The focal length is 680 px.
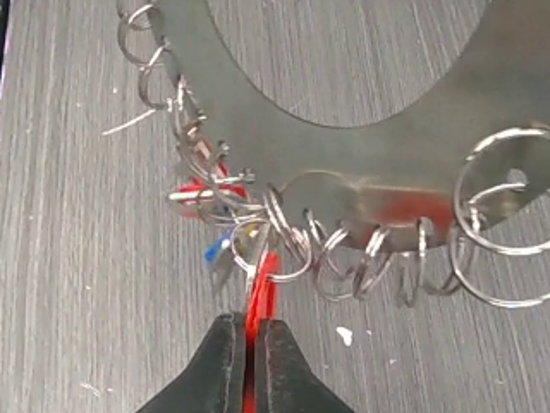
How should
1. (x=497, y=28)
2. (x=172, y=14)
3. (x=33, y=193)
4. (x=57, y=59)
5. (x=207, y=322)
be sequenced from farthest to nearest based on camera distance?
1. (x=57, y=59)
2. (x=33, y=193)
3. (x=207, y=322)
4. (x=172, y=14)
5. (x=497, y=28)

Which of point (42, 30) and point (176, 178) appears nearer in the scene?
point (176, 178)

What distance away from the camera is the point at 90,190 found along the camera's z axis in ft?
1.234

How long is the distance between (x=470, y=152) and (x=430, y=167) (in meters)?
0.012

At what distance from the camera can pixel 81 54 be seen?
41.8 cm

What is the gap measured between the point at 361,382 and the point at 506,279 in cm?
10.0

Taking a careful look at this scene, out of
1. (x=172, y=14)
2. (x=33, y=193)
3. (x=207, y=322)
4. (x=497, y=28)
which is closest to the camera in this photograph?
(x=497, y=28)

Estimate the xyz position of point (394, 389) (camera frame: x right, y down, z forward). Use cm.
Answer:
(6.0, 9.3, 33.7)

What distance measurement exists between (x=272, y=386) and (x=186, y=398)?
13 millimetres

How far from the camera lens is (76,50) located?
16.48 inches

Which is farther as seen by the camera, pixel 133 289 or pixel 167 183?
pixel 167 183

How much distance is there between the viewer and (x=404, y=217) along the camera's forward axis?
5.87 inches

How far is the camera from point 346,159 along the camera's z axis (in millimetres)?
159

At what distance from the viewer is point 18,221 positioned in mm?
365

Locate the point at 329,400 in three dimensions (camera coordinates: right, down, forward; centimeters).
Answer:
(0.8, 2.7, 9.4)

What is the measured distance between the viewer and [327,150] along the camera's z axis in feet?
0.535

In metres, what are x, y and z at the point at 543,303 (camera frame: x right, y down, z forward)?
(0.145, 0.053, 0.363)

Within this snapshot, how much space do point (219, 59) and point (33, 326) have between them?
22.2cm

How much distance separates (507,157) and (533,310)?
0.875 ft

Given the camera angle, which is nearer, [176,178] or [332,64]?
[176,178]

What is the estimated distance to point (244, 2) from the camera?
444 mm

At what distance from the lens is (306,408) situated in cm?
9.0

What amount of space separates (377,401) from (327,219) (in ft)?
0.638
